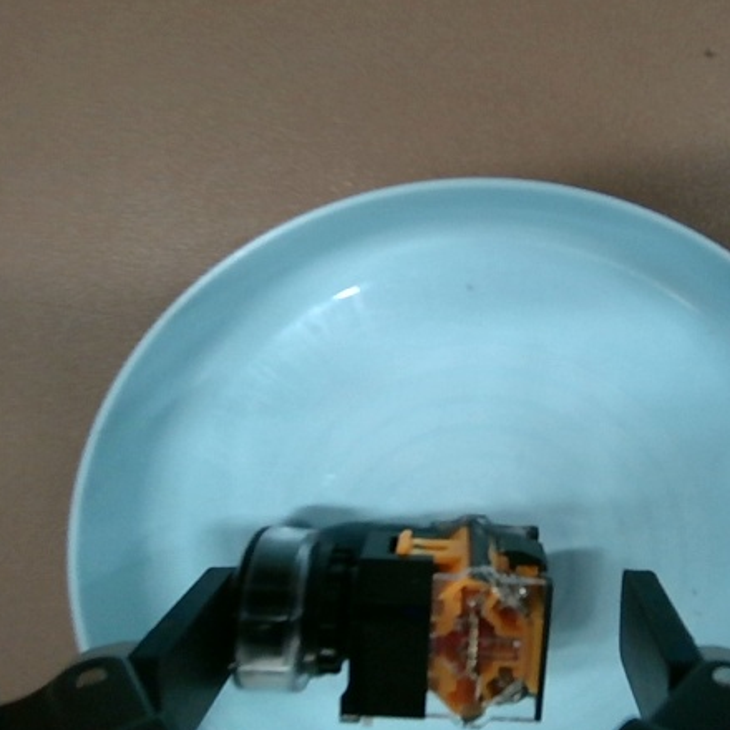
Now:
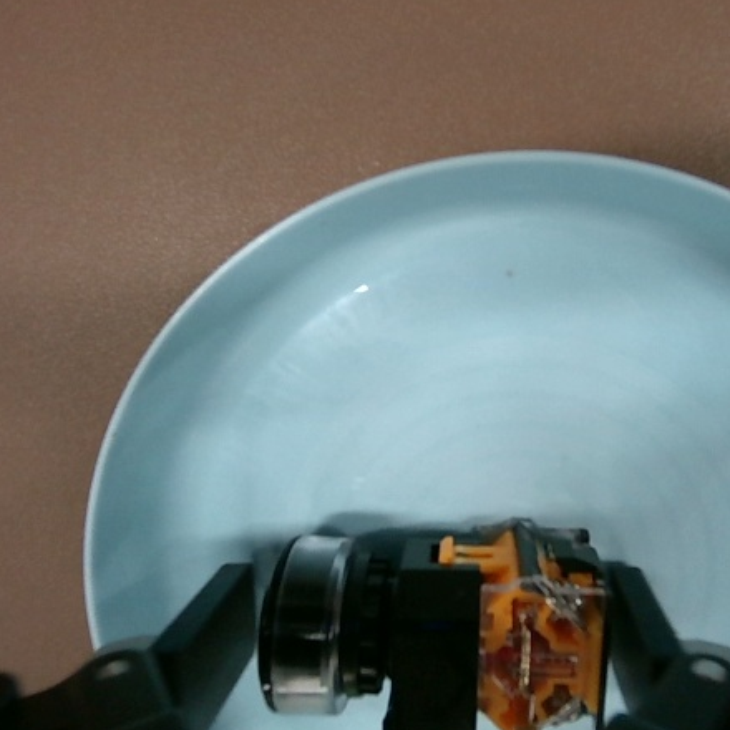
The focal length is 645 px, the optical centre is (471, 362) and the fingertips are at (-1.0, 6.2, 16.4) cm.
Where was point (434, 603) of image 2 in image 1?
[390, 590]
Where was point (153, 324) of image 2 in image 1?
[137, 329]
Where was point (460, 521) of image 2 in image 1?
[420, 516]
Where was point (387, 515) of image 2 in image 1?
[354, 509]
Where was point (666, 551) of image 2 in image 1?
[612, 546]
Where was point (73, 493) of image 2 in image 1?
[58, 488]
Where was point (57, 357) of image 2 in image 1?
[45, 359]
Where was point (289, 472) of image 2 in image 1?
[263, 468]
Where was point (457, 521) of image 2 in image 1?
[417, 516]
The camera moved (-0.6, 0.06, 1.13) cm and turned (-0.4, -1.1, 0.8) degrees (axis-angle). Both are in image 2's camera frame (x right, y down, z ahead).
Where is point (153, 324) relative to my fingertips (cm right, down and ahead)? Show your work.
Match in image 1: (137, 329)
Lens distortion: small
Corrected for the turn = (137, 329) rotated by (0.4, 1.1, -0.8) degrees = (152, 329)
Shift in y = 329 - 324 = 5 px, too small to triangulate
Depth by eye ≈ 14.6 cm
Right of the camera = (x - centre x) × depth / focal length = (153 - 471) × 14.6 / 645 = -7.2 cm
Down from the camera = (y - centre y) × depth / focal length = (324 - 362) × 14.6 / 645 = -0.9 cm
Offset = (right, down, depth) - fingertips = (-7.2, -0.9, 14.6) - (-1.0, 6.2, 16.4) = (-6.2, -7.1, -1.8) cm
Would the fingertips close on that exact spot? no
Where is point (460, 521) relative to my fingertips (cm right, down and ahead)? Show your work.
Match in image 1: (420, 516)
Lens distortion: small
Corrected for the turn = (420, 516) rotated by (0.4, 1.1, -0.8) degrees = (435, 512)
Shift in x = 435 - 460 = -25 px
Pixels from centre = 435 - 471 = -36 px
Depth = (focal length × move right - pixels from centre × move ahead) / shift = (645 × (-0.6) - (-36) × 1.13) / (-25) = (-387 - (-40.68)) / (-25) = -346.32 / (-25) = 13.9 cm
Right of the camera = (x - centre x) × depth / focal length = (460 - 471) × 13.9 / 645 = -0.2 cm
Down from the camera = (y - centre y) × depth / focal length = (521 - 362) × 13.9 / 645 = 3.4 cm
Offset = (right, down, depth) - fingertips = (-0.2, 3.4, 13.9) - (-1.0, 6.2, 16.4) = (0.8, -2.8, -2.5) cm
Would the fingertips close on that exact spot? no
